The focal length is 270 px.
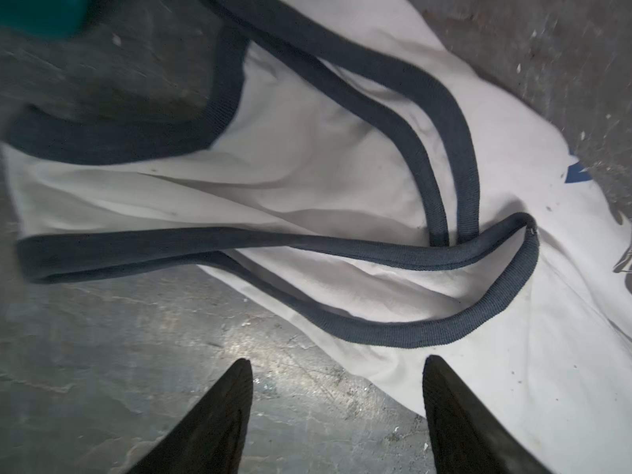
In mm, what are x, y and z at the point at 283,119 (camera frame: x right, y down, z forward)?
(-19, -65, 158)

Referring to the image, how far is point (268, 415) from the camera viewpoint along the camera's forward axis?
17.9 centimetres

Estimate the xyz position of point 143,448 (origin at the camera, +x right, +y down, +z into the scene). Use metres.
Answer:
(-0.104, 0.120, 0.174)

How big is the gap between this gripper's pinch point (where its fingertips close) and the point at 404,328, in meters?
0.082

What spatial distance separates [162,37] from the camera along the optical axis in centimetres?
14.8

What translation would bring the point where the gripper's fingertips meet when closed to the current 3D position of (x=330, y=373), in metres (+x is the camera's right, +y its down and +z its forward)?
(0.002, 0.037, 0.084)

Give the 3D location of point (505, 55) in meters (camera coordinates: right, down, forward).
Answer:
(0.128, -0.115, 0.166)

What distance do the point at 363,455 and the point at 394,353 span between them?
0.242 feet

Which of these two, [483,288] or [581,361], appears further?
[581,361]

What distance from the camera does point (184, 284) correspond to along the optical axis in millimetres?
164

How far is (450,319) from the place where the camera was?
161mm

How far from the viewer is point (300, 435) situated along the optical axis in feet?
0.602

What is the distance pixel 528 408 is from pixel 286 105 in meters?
0.275

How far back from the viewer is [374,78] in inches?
6.27

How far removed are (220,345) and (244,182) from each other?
0.310ft

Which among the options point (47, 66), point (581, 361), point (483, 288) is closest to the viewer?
point (47, 66)

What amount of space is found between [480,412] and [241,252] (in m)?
0.135

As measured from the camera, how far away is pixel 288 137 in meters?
0.159

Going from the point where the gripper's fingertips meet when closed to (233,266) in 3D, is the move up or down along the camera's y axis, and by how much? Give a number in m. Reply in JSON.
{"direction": "up", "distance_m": 0.032}

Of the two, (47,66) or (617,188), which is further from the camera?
(617,188)

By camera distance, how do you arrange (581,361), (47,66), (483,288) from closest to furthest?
(47,66) → (483,288) → (581,361)

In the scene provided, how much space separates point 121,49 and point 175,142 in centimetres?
5.0

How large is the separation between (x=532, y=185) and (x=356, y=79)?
0.471ft

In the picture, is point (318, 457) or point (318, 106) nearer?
point (318, 106)

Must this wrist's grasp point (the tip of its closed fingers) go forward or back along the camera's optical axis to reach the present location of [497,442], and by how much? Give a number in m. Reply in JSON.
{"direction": "back", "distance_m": 0.038}

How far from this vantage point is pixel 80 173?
15.2cm

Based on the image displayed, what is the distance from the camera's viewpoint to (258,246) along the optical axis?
0.525ft
